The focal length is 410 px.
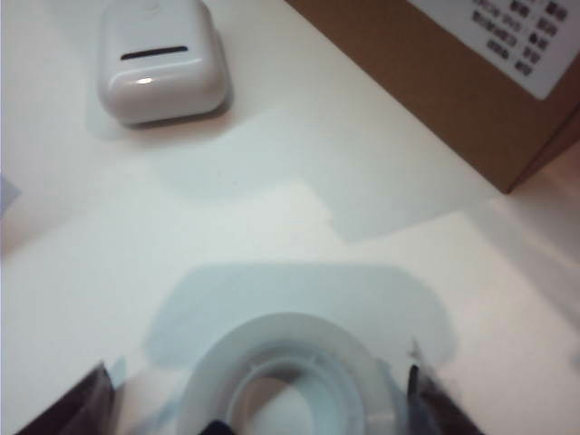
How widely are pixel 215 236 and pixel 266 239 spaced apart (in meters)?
0.016

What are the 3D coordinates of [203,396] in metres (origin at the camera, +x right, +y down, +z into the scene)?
(-0.022, 0.041, 0.095)

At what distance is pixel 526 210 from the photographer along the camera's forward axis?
13.6 centimetres

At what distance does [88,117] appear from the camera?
5.90 inches

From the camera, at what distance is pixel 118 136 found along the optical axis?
14.6 centimetres

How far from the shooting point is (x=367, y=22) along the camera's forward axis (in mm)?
147

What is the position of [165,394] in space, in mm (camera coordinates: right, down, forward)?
(-34, 46, 107)

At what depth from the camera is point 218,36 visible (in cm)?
17.2

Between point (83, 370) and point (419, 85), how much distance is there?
135 millimetres

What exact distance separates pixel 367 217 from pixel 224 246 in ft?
0.153

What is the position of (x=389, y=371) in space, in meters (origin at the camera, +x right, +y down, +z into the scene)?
(0.025, 0.041, 0.111)

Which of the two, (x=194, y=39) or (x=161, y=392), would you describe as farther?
(x=194, y=39)

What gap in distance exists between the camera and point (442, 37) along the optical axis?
4.87 inches

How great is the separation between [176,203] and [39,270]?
44 millimetres

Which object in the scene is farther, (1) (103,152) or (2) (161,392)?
(1) (103,152)

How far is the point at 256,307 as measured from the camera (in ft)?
0.385

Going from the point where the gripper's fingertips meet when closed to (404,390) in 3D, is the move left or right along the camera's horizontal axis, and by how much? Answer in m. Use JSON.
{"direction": "right", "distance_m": 0.037}

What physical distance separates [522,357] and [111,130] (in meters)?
0.150

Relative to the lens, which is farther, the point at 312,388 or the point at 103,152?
the point at 103,152

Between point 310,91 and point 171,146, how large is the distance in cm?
5.6

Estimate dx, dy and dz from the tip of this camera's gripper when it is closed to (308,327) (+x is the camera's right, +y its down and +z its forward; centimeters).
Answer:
(1.2, -0.9, 1.4)

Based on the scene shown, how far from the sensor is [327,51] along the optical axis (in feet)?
0.555

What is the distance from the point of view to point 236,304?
11.8 cm

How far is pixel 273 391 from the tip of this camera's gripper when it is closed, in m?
0.012
